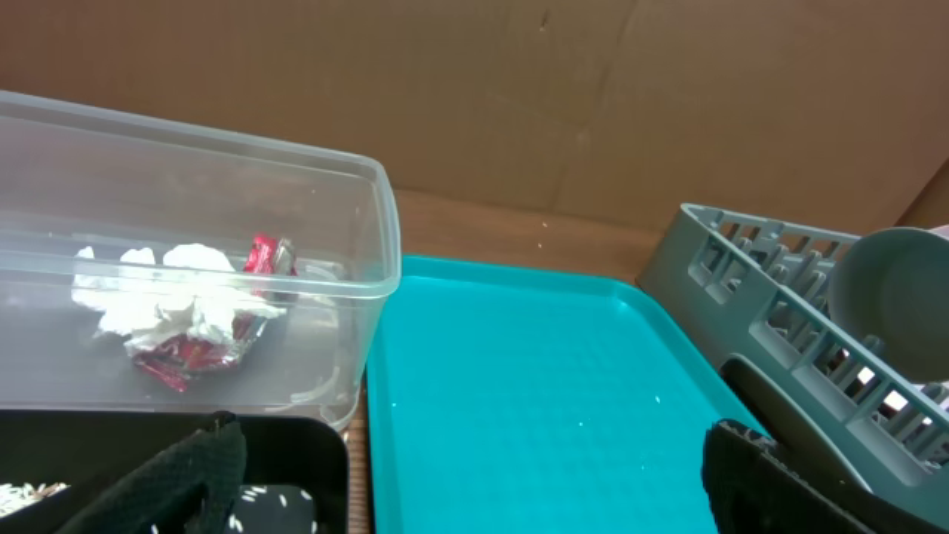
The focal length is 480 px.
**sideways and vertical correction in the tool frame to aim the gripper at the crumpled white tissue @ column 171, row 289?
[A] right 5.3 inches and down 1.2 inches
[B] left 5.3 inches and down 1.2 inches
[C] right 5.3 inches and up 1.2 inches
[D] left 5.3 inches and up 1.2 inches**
[B]

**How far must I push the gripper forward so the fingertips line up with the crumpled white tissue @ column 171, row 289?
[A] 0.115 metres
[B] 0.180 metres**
[A]

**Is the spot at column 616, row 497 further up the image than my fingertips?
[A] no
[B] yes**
[A]

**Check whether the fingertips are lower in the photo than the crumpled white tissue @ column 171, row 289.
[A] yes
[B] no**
[A]

